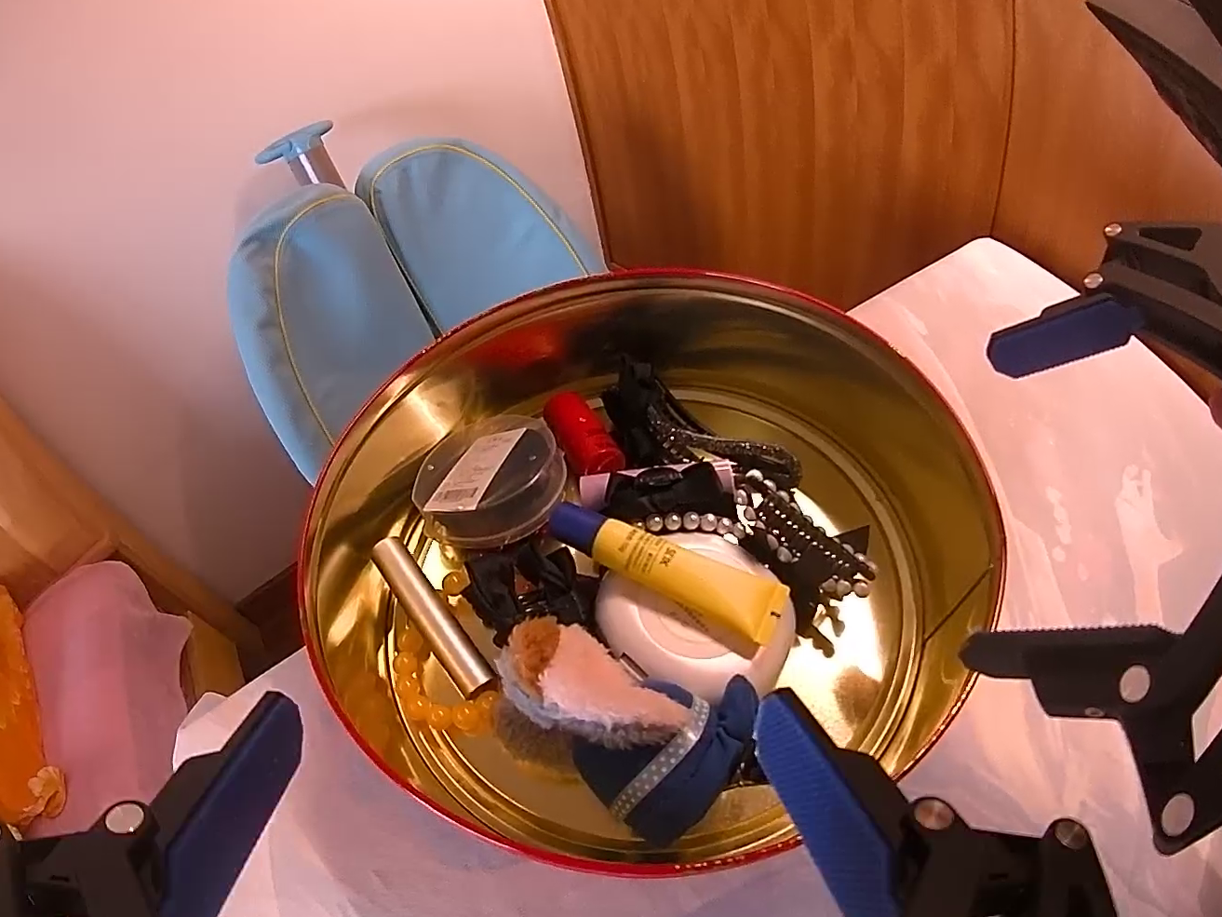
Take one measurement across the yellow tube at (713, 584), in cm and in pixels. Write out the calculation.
Real span ≈ 7.9 cm
Edges: (599, 527), (779, 617)
Span in pixels = √((779 - 599)² + (617 - 527)²) = 201 px
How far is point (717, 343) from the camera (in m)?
0.285
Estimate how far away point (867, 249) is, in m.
0.528
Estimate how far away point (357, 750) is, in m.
0.249
